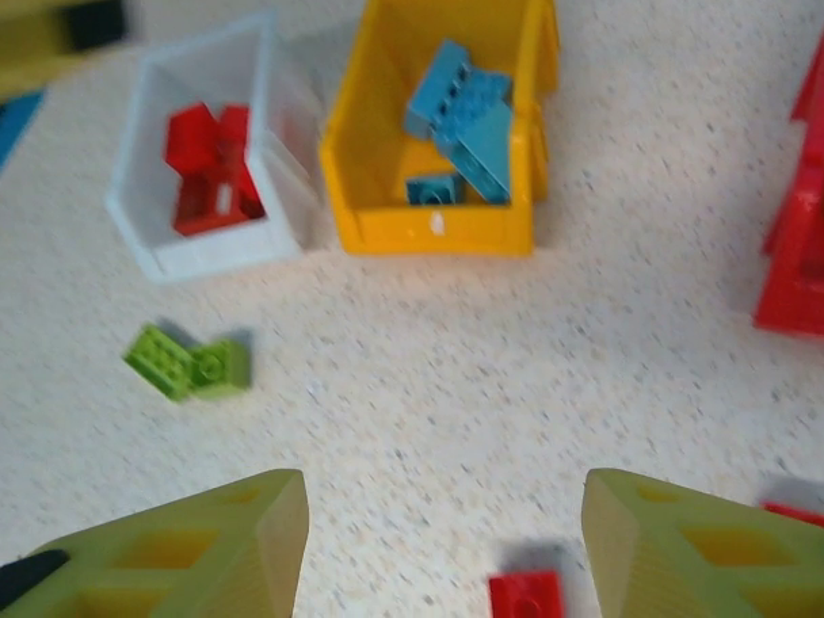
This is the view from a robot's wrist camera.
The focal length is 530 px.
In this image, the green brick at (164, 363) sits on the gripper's left.
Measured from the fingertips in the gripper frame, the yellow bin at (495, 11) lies 4 centimeters right, 9 centimeters up and 33 centimeters forward.
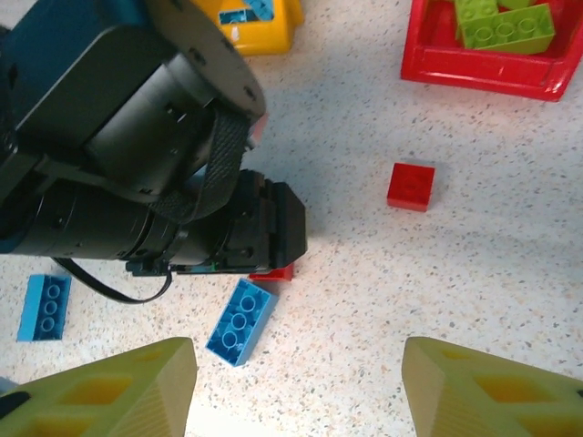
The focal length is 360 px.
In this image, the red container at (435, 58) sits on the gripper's right.
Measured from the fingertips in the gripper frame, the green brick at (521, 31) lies 18 centimeters right, 8 centimeters up and 26 centimeters forward.
